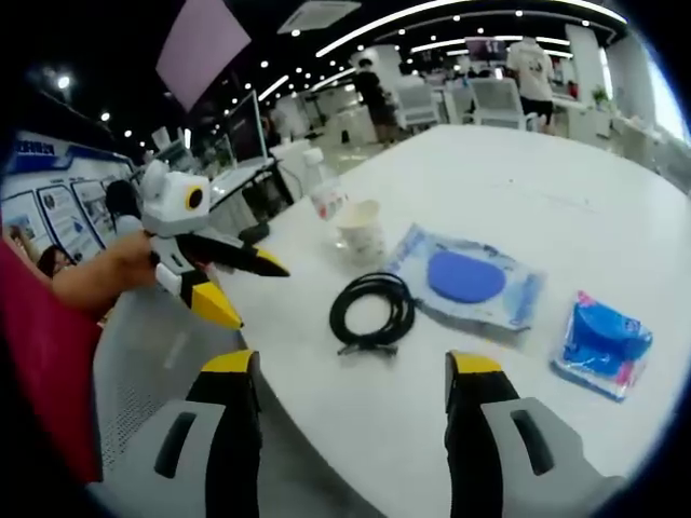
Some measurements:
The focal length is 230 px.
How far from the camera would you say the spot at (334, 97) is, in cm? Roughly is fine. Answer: Approx. 436 cm
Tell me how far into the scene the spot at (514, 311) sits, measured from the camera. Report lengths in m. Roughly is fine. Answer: Approx. 0.19 m
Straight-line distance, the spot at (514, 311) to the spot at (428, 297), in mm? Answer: Approx. 105 mm
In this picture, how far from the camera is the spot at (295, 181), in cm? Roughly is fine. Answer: Approx. 200 cm
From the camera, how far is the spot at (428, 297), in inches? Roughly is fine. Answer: Approx. 10 in
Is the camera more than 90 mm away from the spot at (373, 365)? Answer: Yes
